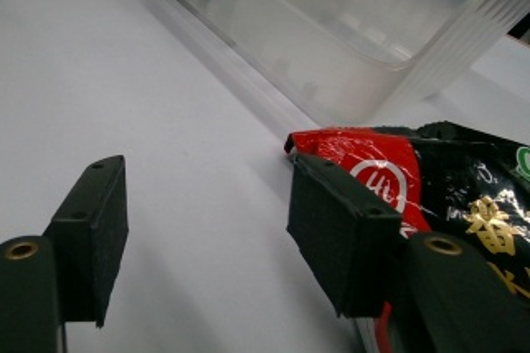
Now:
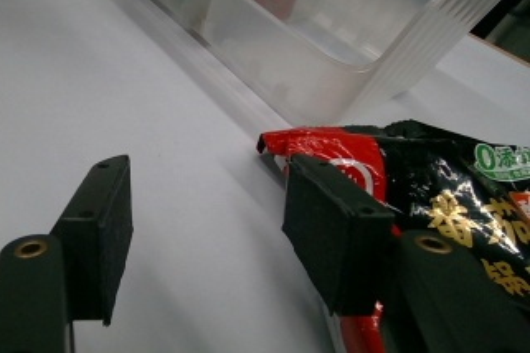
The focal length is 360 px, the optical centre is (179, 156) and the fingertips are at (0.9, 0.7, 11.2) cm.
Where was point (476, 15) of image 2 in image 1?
[515, 16]
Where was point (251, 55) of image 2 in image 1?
[279, 54]
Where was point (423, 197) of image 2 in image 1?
[461, 201]
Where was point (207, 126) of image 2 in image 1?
[233, 125]
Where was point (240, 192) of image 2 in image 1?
[268, 192]
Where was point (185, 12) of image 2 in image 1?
[211, 11]
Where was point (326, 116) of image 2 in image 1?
[355, 116]
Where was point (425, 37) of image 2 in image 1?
[461, 37]
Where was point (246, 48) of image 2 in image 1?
[274, 47]
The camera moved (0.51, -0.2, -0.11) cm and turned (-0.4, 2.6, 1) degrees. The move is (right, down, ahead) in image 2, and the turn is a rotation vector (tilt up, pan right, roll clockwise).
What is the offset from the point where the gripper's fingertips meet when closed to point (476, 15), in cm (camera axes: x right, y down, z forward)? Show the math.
Same point in image 1: (515, 16)
Lens distortion: small, but there's too little parallax to triangulate reliably
Depth by eye ≈ 20.4 cm
Right of the camera ≈ 17.0 cm
Down from the camera ≈ -8.1 cm
From the fingertips = (right, down, depth) - fingertips = (17.0, -8.1, 20.4) - (0.9, 0.7, 11.2) = (16.1, -8.8, 9.2) cm
Would closing now pinch that exact spot? no
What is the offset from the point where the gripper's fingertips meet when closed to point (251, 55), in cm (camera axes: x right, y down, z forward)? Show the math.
Same point in image 1: (279, 54)
Lens distortion: small
Corrected for the turn = (279, 54) rotated by (0.4, -2.6, -1) degrees = (260, 51)
Disparity in x = 260 - 251 = 9 px, too small to triangulate
Depth by eye ≈ 22.2 cm
Right of the camera = (x - centre x) · depth / focal length = (251 - 179) · 22.2 / 360 = 4.4 cm
Down from the camera = (y - centre y) · depth / focal length = (55 - 156) · 22.2 / 360 = -6.2 cm
From the fingertips = (right, down, depth) - fingertips = (4.4, -6.2, 22.2) - (0.9, 0.7, 11.2) = (3.5, -6.9, 11.0) cm
Would closing now pinch that exact spot? no
